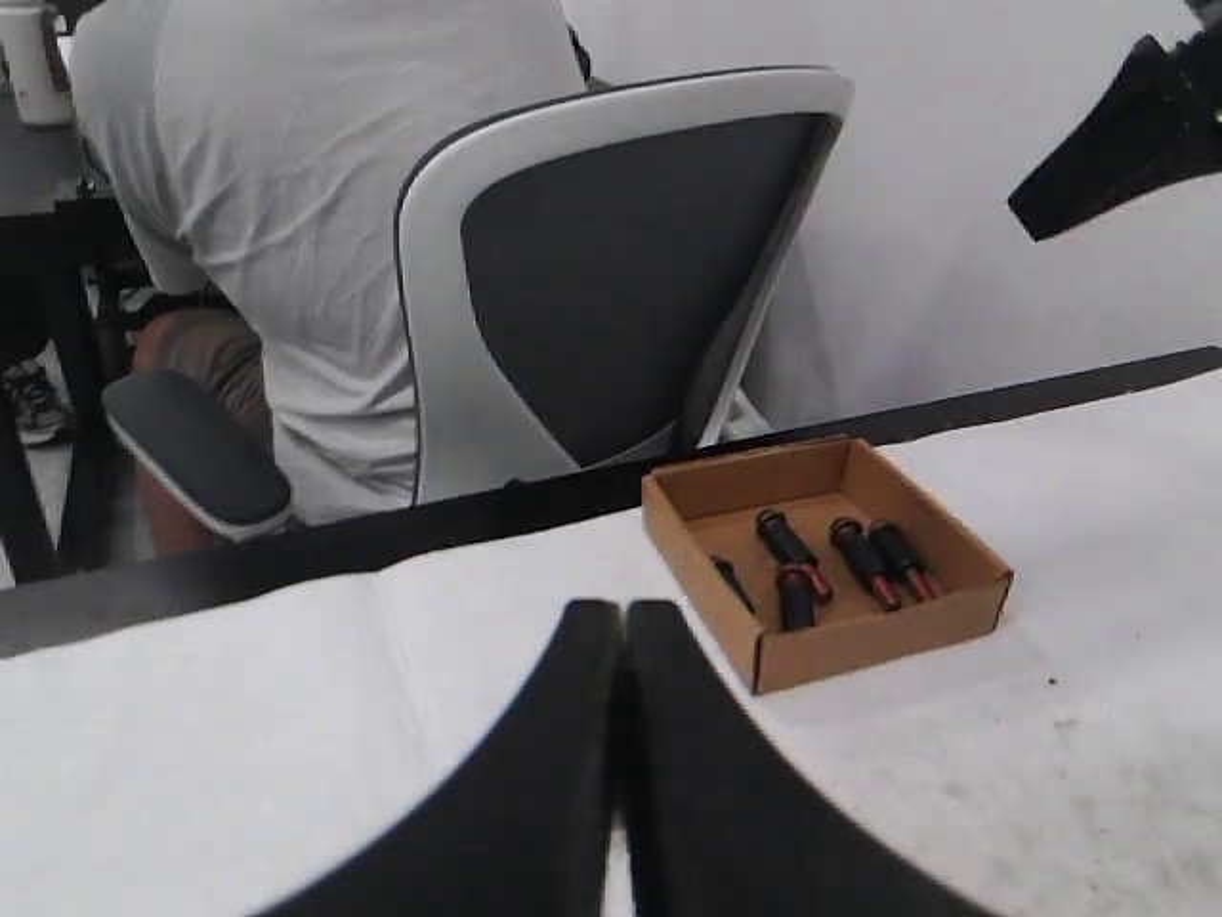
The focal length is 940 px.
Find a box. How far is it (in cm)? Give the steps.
Pixel: (701, 505)
Edge pixels: (685, 588), (952, 517)
Apparent span = √((952 - 685)² + (588 - 517)²) = 276 px
Physical span ≈ 16.1 cm
Depth = focal length · physical span / apparent span = 940 · 16.1 / 276 = 54.8 cm
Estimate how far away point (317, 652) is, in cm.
49.7
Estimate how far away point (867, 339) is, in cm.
130.6
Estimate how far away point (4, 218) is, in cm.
103.7
